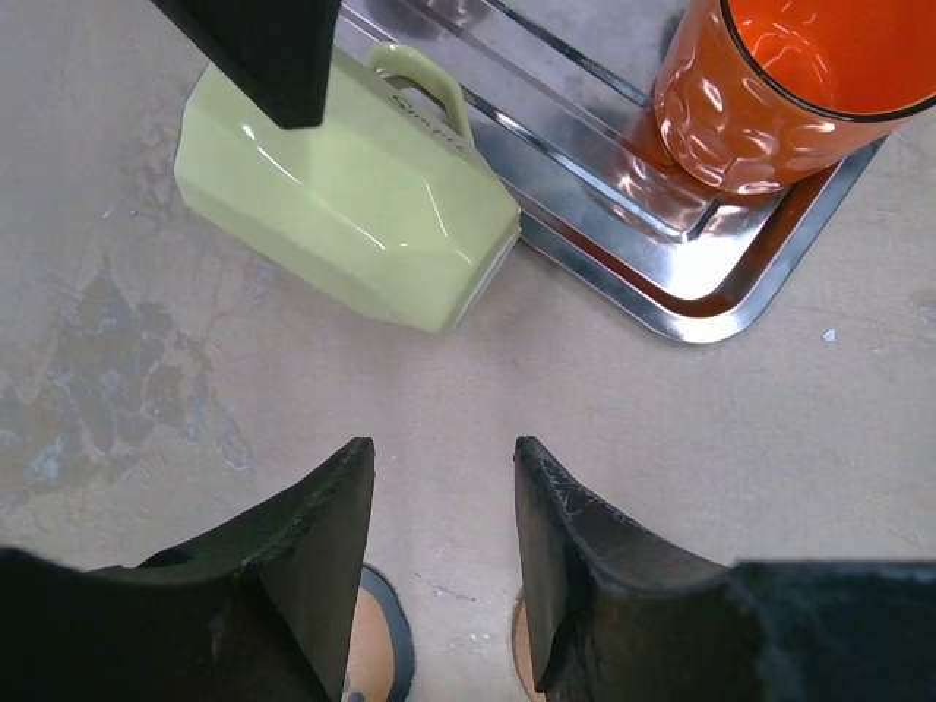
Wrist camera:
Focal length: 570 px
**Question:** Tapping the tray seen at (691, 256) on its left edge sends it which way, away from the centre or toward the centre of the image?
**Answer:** away from the centre

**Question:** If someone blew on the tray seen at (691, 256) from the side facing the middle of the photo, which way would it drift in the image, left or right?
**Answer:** right

